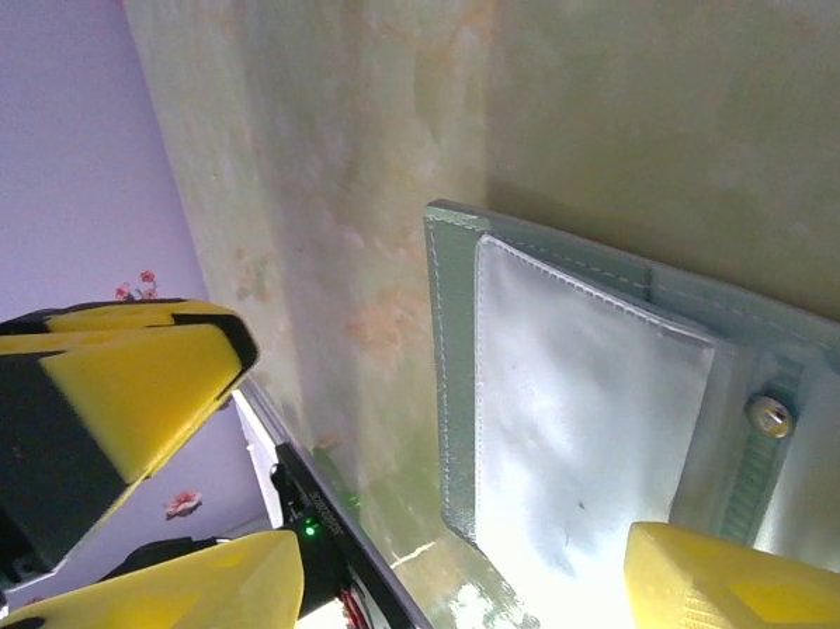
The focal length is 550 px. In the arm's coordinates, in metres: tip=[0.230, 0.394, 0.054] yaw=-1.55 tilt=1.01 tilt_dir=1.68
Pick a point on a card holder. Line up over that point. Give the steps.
Card holder: at (592, 407)
Spot straight below the gripper: (588, 482)
Offset right in the image: about -0.001 m
Offset up in the image: about 0.017 m
Image right, in the arm's axes = (cos(yaw), sin(yaw)) = (cos(-1.55), sin(-1.55)) = (0.021, -1.000)
Image up, in the arm's axes = (-sin(yaw), cos(yaw)) = (1.000, 0.021)
Move = offset right * image right + offset up * image up = -0.001 * (0.021, -1.000) + 0.017 * (1.000, 0.021) = (0.017, 0.001) m
New position = tip + move = (0.230, 0.394) + (0.017, 0.001) = (0.247, 0.395) m
Length of the move = sqrt(0.017^2 + 0.001^2) = 0.017 m
Lined up to begin with (within 0.02 m)? 0.017 < 0.02, so yes
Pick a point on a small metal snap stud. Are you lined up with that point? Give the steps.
Small metal snap stud: at (766, 414)
Spot straight below the gripper: (588, 482)
Offset right in the image: about 0.025 m
Offset up in the image: about 0.028 m
Image right, in the arm's axes = (cos(yaw), sin(yaw)) = (cos(-1.55), sin(-1.55)) = (0.021, -1.000)
Image up, in the arm's axes = (-sin(yaw), cos(yaw)) = (1.000, 0.021)
Move = offset right * image right + offset up * image up = 0.025 * (0.021, -1.000) + 0.028 * (1.000, 0.021) = (0.029, -0.024) m
New position = tip + move = (0.230, 0.394) + (0.029, -0.024) = (0.259, 0.370) m
Length of the move = sqrt(0.029^2 + (-0.024)^2) = 0.038 m
Lined up (within 0.02 m)? 0.038 >= 0.02, so no
